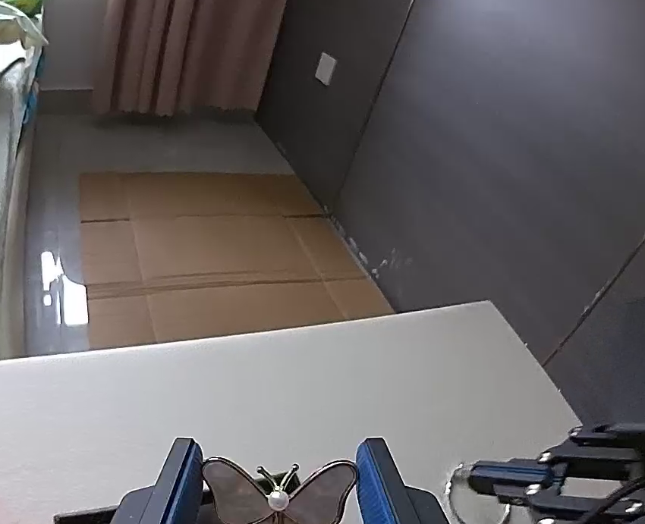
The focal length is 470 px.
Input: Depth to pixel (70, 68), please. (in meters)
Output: 1.350 m.
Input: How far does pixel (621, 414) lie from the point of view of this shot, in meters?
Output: 0.607 m.
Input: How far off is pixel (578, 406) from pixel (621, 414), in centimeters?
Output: 8.6 cm.
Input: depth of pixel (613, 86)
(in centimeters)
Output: 61.0 cm.
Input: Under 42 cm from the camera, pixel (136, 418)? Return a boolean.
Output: True
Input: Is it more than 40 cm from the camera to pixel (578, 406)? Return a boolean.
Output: True
